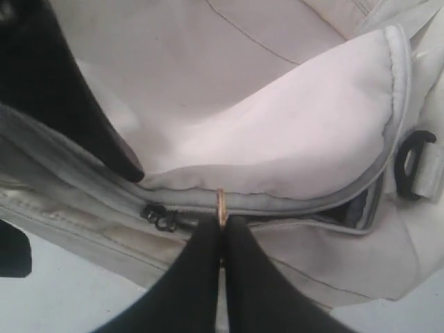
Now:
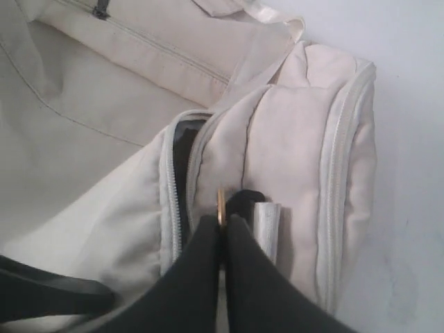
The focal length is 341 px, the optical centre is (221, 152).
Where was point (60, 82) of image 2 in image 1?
out of view
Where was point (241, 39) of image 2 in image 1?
out of view
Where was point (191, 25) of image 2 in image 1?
out of view
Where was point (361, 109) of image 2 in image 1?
out of view
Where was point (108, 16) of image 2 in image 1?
out of view
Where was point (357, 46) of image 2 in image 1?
out of view
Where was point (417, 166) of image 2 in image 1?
out of view
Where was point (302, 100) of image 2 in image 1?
out of view
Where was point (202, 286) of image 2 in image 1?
on the gripper
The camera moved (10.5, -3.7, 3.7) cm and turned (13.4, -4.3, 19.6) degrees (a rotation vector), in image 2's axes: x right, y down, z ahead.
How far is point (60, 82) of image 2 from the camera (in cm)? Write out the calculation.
Same point in image 1: out of view, so can't triangulate
Estimated depth ~ 31.4 cm
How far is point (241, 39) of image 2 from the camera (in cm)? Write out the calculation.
Same point in image 1: out of view, so can't triangulate
Estimated depth ~ 33.5 cm
